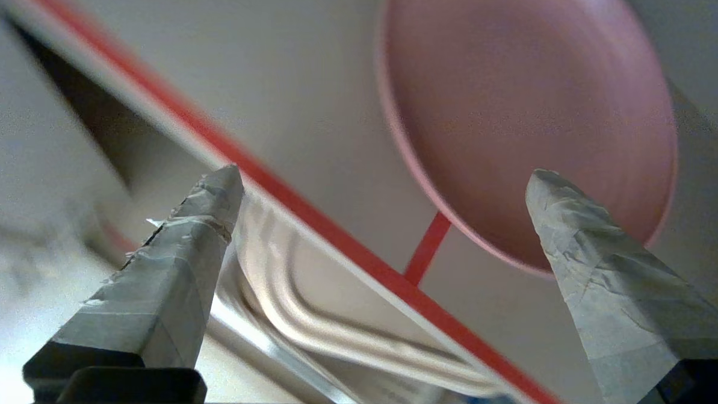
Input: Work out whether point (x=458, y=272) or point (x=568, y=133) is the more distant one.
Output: Point (x=568, y=133)
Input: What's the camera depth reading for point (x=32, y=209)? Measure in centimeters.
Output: Approx. 31.5 cm
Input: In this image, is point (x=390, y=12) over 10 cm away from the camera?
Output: Yes
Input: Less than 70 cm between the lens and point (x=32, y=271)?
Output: Yes
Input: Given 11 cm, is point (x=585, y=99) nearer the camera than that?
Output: No
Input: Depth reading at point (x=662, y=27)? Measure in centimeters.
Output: Approx. 28.4 cm
